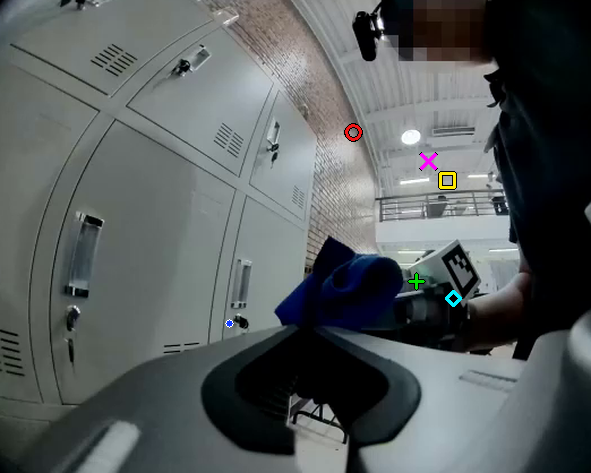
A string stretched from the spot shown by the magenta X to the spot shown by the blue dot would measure 236.7 inches.
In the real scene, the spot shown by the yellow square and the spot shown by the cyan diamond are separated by 249.3 inches, point to point.
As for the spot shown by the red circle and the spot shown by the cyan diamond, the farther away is the spot shown by the red circle.
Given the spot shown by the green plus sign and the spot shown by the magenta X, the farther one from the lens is the spot shown by the magenta X.
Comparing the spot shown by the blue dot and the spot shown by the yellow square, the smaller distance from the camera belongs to the spot shown by the blue dot.
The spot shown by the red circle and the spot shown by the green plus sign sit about 162.0 inches from each other.
